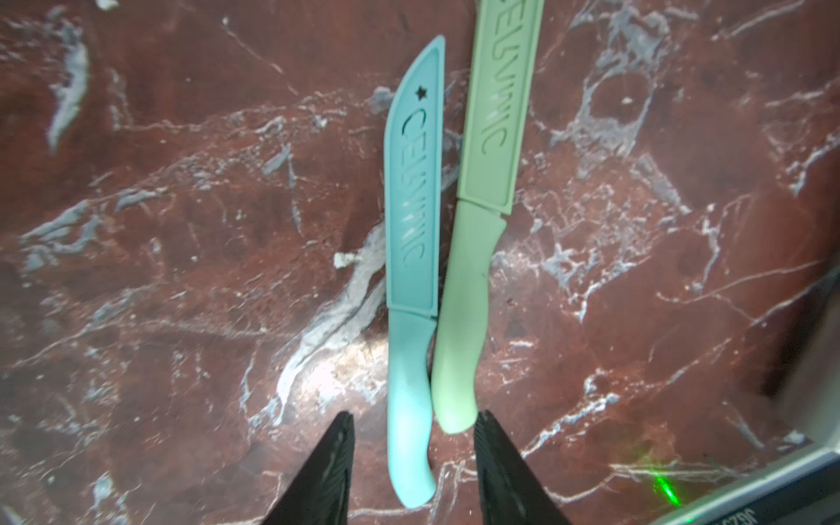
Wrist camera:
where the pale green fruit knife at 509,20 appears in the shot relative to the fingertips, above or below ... above
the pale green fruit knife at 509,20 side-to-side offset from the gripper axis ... right by 0.029 m
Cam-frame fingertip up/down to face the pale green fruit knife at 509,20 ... up
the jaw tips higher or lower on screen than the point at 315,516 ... higher
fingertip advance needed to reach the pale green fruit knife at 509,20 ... 0.051 m
